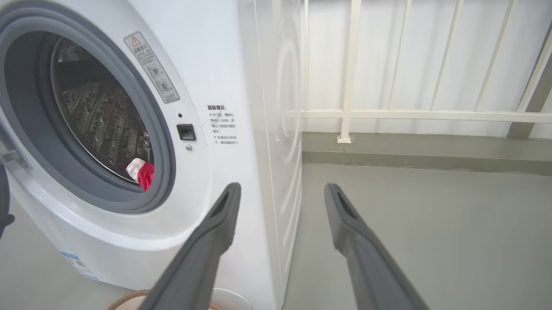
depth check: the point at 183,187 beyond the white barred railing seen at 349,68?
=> no
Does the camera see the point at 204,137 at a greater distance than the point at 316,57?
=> no
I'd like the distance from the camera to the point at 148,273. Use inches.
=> 17.4 inches
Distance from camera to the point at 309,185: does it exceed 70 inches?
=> no
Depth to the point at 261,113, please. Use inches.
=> 10.1 inches
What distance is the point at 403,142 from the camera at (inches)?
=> 41.2 inches
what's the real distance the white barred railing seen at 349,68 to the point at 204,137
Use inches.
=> 35.2 inches
